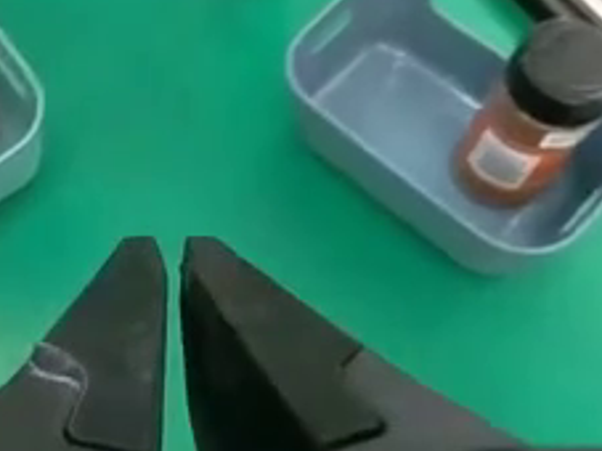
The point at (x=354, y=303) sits 450 mm from the camera.
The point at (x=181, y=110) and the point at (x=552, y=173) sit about 191 mm from each other.
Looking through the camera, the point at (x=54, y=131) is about 467 mm away.
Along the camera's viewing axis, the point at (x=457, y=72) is 493 mm out.
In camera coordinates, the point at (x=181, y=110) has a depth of 482 mm.
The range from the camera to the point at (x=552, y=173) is 448 mm.
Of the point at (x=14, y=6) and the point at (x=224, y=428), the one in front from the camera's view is the point at (x=224, y=428).
